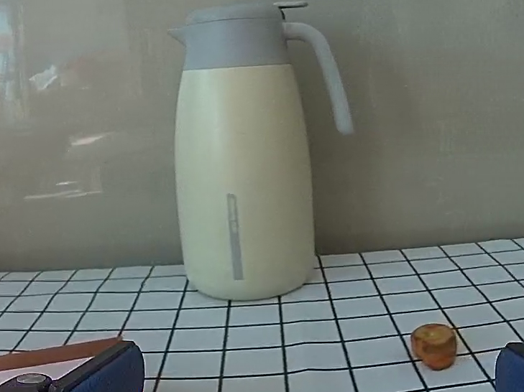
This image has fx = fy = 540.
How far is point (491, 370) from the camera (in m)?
0.36
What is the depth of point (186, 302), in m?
0.49
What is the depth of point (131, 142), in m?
0.58
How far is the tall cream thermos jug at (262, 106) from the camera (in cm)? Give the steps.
True size ≈ 26.5 cm
Edges: (260, 3), (267, 296)
Size in the image = √((267 - 260)² + (296 - 3)²) = 293 px
Depth = focal length × true size / size in the image = 540 × 26.5 / 293 = 48.8 cm
